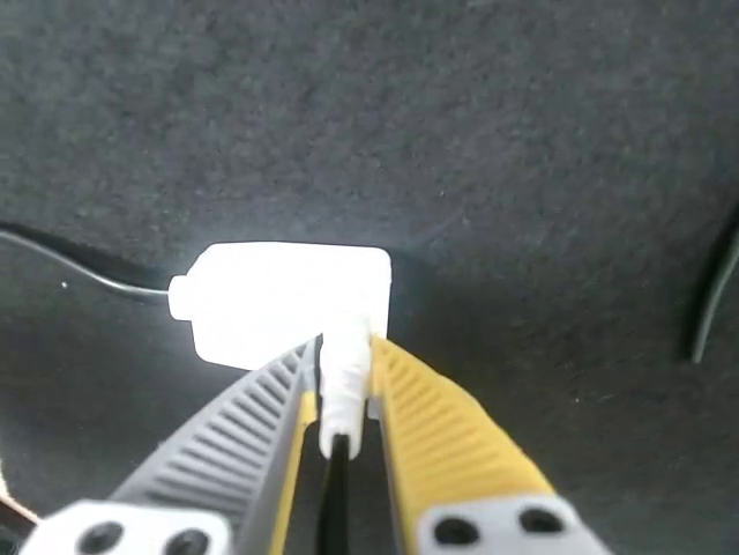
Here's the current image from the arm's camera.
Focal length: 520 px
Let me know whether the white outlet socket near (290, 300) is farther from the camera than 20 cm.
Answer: nope
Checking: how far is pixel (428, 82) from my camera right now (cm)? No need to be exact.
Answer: It's about 10 cm away.
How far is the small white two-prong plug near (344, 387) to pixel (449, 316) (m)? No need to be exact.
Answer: 0.03 m
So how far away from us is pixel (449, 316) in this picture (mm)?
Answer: I'd estimate 129 mm.
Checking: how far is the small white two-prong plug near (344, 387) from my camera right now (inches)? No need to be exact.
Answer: Looks like 5 in.
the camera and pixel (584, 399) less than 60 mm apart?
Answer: nope
